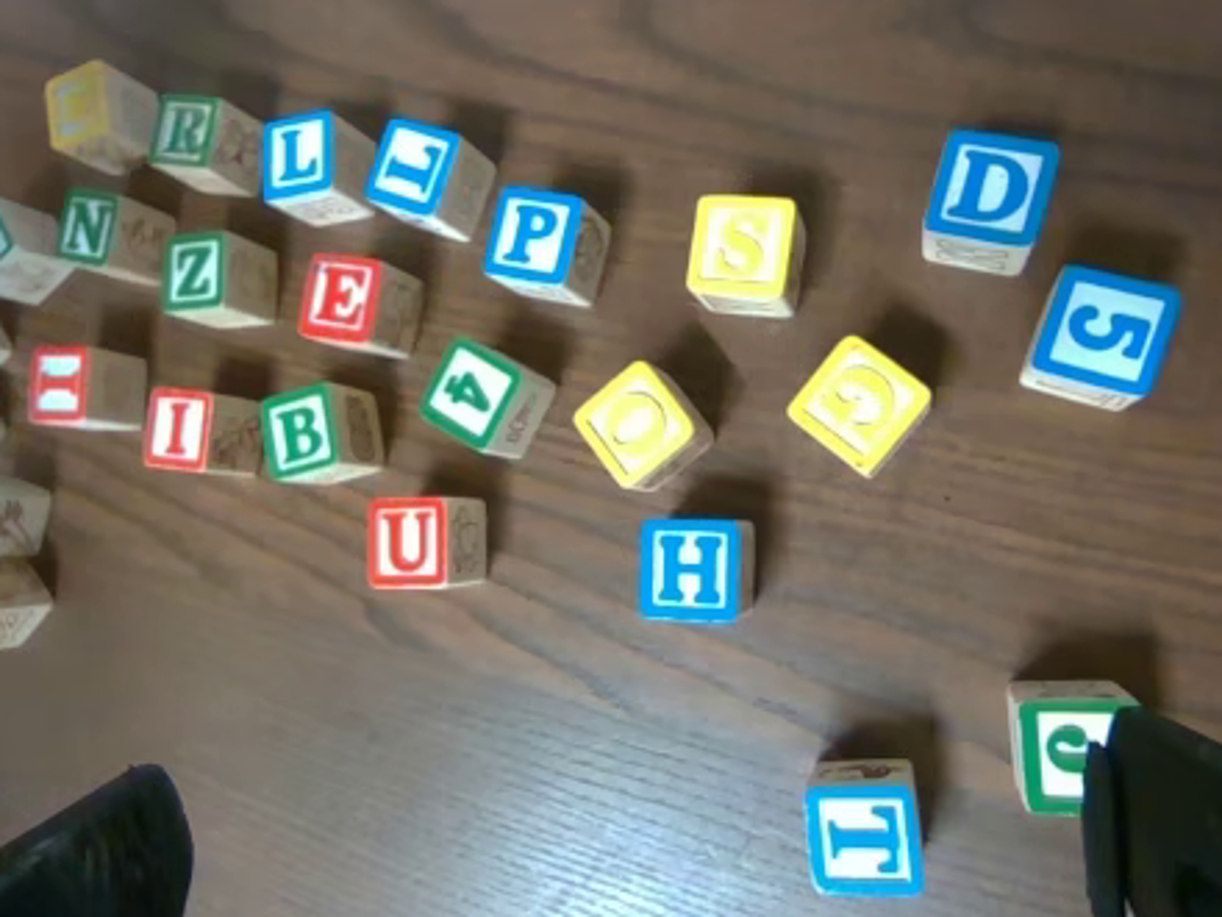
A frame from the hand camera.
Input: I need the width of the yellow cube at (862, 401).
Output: 3.1 cm
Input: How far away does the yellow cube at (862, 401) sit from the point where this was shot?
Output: 25.8 cm
